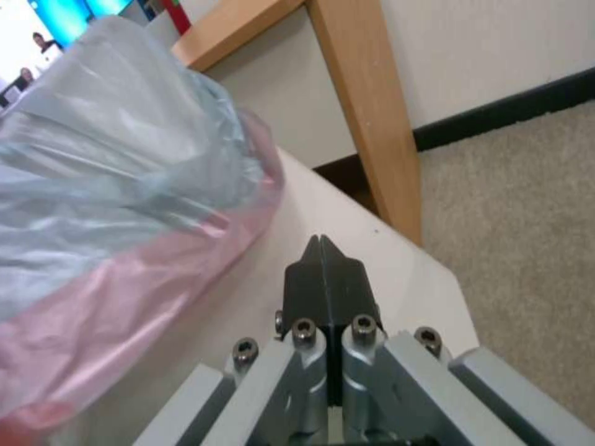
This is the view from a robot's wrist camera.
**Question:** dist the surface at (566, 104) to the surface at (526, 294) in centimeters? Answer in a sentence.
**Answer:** I get 38.3 centimetres.

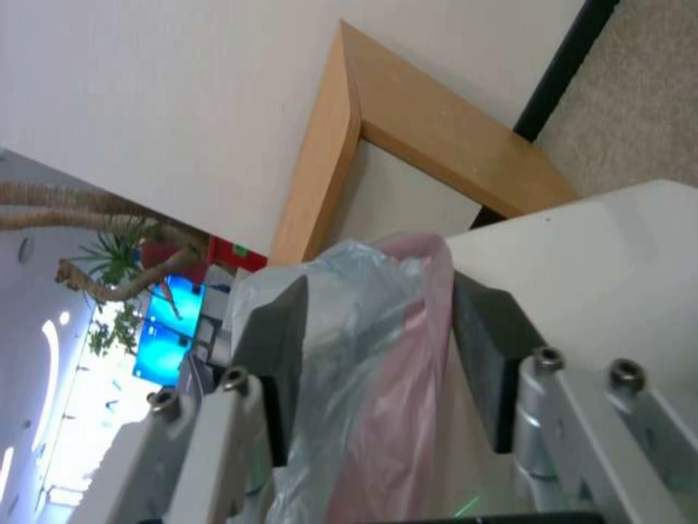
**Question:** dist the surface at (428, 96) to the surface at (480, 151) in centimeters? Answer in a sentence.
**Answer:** I get 11.4 centimetres.

